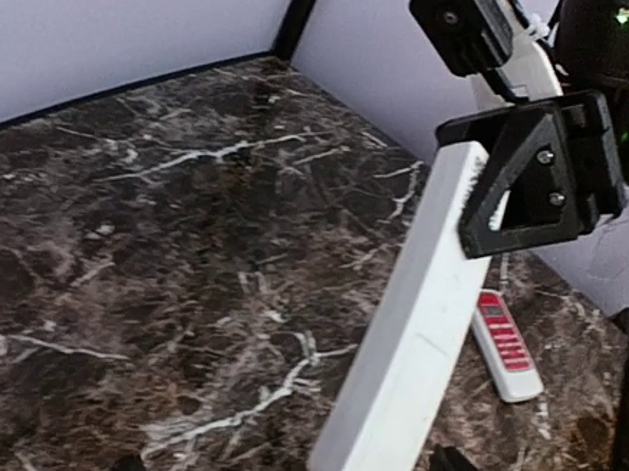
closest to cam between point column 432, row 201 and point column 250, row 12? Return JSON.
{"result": "point column 432, row 201"}

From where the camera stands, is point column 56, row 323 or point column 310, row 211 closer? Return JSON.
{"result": "point column 56, row 323"}

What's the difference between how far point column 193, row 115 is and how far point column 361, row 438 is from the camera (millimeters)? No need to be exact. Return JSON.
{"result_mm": 407}

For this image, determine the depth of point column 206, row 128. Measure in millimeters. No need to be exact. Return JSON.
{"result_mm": 557}

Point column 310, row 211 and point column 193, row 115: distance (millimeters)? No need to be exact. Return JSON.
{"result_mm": 186}

